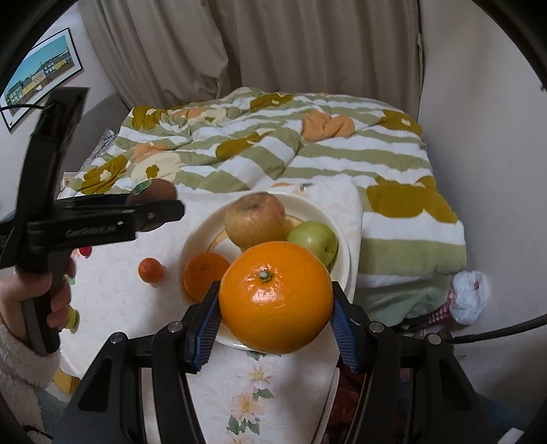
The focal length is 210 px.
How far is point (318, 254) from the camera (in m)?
0.21
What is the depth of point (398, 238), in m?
0.37
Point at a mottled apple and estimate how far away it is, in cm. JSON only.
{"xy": [255, 219], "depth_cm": 21.9}
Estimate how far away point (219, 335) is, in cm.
19.0
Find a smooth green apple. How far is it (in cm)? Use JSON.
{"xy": [315, 239], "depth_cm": 20.9}
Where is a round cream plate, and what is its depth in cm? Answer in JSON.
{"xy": [202, 236], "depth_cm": 27.3}
